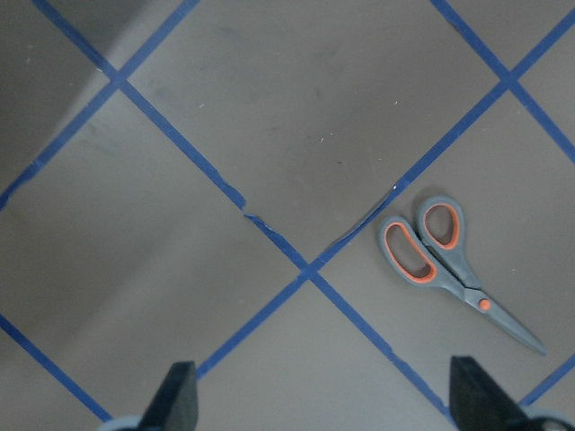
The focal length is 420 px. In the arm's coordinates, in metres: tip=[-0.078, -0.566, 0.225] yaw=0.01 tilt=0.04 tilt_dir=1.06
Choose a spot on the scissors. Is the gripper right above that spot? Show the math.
Scissors: pixel (450, 273)
Where the gripper would land: (299, 263)
Offset right in the picture ≈ 0.138 m
Offset up in the picture ≈ -0.011 m
Picture right, in the arm's axes = (cos(yaw), sin(yaw)) = (cos(0.01), sin(0.01)) = (1.000, 0.010)
Picture up, in the arm's axes = (-sin(yaw), cos(yaw)) = (-0.010, 1.000)
Move = offset right × picture right + offset up × picture up = 0.138 × (1.000, 0.010) + (-0.011) × (-0.010, 1.000) = (0.138, -0.010) m
Target = tip + move = (-0.078, -0.566) + (0.138, -0.010) = (0.060, -0.576) m
Length of the move = √(0.138² + (-0.010)²) = 0.138 m
Lined up (within 0.02 m)? 0.138 ≥ 0.02, so no
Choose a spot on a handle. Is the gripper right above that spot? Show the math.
Handle: pixel (450, 250)
Where the gripper would land: (299, 263)
Offset right in the picture ≈ 0.134 m
Offset up in the picture ≈ 0.011 m
Picture right, in the arm's axes = (cos(yaw), sin(yaw)) = (cos(0.01), sin(0.01)) = (1.000, 0.010)
Picture up, in the arm's axes = (-sin(yaw), cos(yaw)) = (-0.010, 1.000)
Move = offset right × picture right + offset up × picture up = 0.134 × (1.000, 0.010) + 0.011 × (-0.010, 1.000) = (0.134, 0.012) m
Target = tip + move = (-0.078, -0.566) + (0.134, 0.012) = (0.056, -0.554) m
Length of the move = √(0.134² + 0.012²) = 0.135 m
Lined up (within 0.02 m)? 0.135 ≥ 0.02, so no
